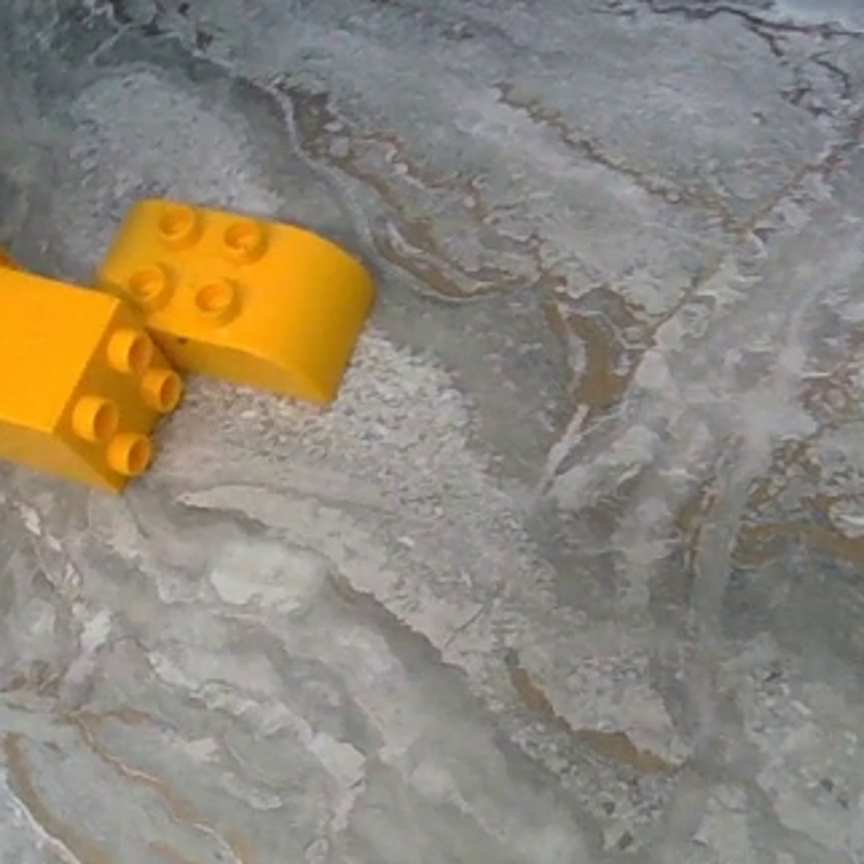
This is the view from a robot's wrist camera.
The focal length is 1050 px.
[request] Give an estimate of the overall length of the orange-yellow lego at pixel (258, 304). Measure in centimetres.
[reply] Roughly 5.8 centimetres at its longest.
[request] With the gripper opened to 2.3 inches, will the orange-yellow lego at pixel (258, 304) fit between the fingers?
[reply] Yes.
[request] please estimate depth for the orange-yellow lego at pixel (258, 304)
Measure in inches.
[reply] 8.7 inches, roughly.
